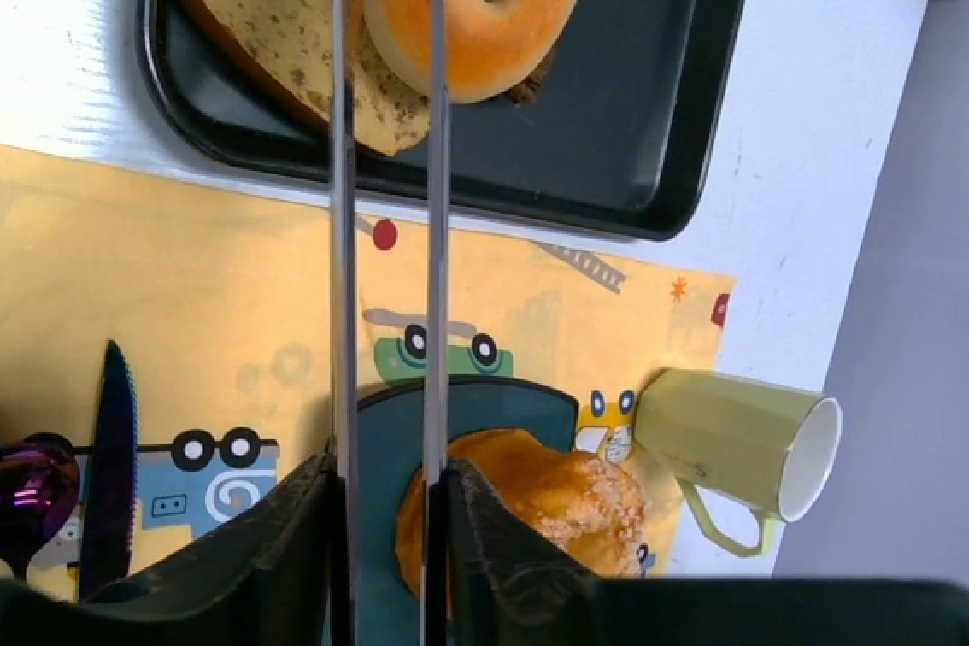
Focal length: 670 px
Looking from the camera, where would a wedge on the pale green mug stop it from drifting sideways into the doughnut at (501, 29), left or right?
Left
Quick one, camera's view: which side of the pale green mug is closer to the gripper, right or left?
Left
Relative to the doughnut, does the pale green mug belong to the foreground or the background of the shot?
The background
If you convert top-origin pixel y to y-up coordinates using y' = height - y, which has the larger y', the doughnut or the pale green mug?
The doughnut
